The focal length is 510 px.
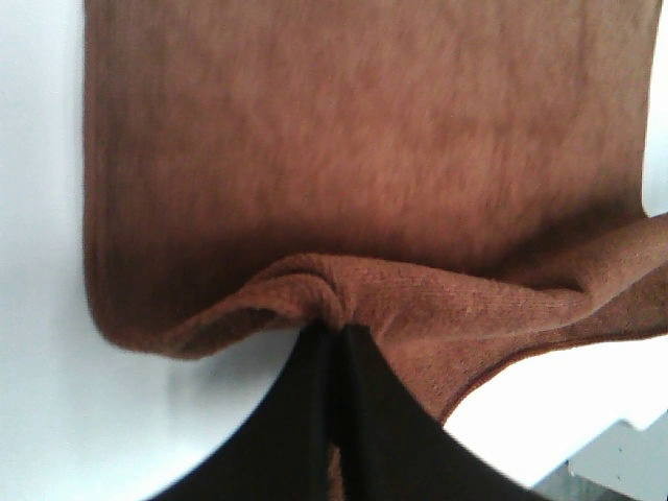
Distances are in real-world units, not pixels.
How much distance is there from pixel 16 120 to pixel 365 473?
9.8cm

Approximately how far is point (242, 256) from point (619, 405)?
319 millimetres

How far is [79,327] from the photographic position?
0.398ft

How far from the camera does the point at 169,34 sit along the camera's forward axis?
0.12 m

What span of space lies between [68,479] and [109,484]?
0.035ft

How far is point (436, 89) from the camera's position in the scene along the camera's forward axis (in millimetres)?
184

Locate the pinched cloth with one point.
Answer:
(334, 307)

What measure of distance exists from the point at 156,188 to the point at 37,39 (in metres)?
0.04

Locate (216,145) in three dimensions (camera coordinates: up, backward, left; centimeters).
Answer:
(2.2, -13.5, 3.0)

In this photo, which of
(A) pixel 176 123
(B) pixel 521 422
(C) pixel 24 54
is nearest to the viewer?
(C) pixel 24 54

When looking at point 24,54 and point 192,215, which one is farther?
point 192,215

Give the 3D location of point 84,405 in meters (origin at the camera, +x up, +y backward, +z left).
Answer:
(-0.042, -0.124, 0.059)

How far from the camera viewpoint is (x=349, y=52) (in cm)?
15.8

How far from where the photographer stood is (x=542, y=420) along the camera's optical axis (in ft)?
0.92

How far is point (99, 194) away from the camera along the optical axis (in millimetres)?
120

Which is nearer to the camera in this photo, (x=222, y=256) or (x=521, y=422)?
(x=222, y=256)

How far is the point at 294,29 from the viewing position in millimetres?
145

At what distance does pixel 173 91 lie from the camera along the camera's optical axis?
12.7 centimetres
